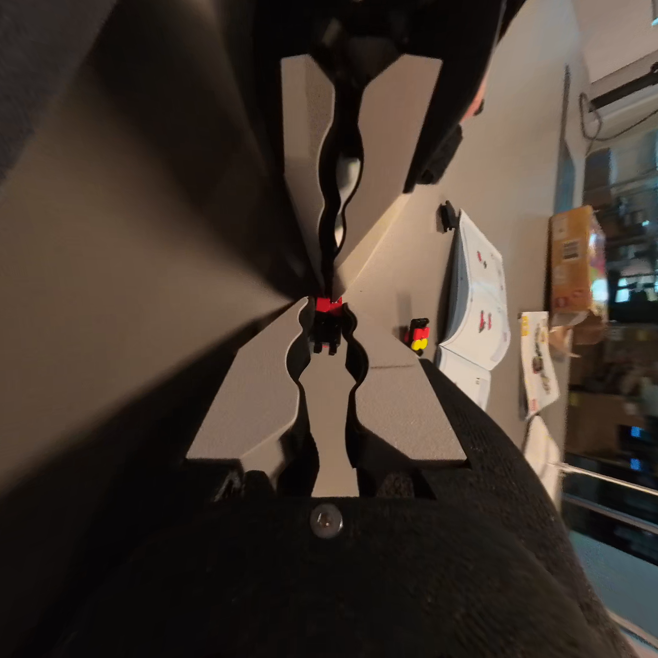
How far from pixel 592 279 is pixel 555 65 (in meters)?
0.37

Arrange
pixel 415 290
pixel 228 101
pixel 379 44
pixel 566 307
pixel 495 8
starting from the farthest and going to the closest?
pixel 566 307 > pixel 415 290 > pixel 228 101 > pixel 379 44 > pixel 495 8

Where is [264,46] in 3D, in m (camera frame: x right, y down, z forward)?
(-0.026, -0.114, 0.112)

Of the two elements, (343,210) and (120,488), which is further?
(343,210)

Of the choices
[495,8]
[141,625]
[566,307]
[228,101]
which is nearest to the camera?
[141,625]

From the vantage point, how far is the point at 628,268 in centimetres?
366.4

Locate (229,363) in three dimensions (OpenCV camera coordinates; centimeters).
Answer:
(-3.4, 1.2, 9.3)

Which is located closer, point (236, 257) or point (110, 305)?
point (110, 305)

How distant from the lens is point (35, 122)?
8.4 centimetres

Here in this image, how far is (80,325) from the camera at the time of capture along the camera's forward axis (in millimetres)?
95

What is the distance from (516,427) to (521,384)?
0.06 m

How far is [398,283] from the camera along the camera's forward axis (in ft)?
0.67

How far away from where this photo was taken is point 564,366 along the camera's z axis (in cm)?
50.0

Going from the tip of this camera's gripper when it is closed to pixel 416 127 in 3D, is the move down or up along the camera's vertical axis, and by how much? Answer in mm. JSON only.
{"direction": "up", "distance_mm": 60}

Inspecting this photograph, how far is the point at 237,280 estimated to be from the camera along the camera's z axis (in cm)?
13.0

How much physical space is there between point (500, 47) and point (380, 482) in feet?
1.57

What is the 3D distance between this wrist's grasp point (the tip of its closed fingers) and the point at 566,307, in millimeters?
430

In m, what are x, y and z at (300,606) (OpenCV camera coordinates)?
(-0.004, 0.041, 0.041)

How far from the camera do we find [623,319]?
2.99 meters

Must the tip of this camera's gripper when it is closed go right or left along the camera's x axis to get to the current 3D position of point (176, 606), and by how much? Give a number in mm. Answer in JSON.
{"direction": "left", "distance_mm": 22}

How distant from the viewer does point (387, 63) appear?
0.357 feet

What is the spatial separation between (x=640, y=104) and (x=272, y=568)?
3787mm

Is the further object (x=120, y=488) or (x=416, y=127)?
(x=416, y=127)

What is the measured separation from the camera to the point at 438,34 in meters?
0.09

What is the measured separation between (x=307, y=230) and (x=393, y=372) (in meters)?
0.08

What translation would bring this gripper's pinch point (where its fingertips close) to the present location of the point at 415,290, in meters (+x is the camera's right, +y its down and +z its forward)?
(0.068, -0.017, 0.063)

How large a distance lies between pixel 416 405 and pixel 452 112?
10.0 centimetres
